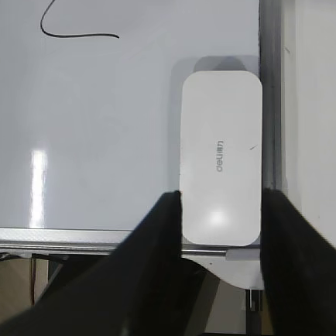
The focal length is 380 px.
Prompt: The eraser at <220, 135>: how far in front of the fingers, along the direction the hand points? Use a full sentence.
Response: The remaining forward travel before the fingers are even with the eraser at <220, 135> is 6in.

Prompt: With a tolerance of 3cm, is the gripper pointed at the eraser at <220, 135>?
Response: No.

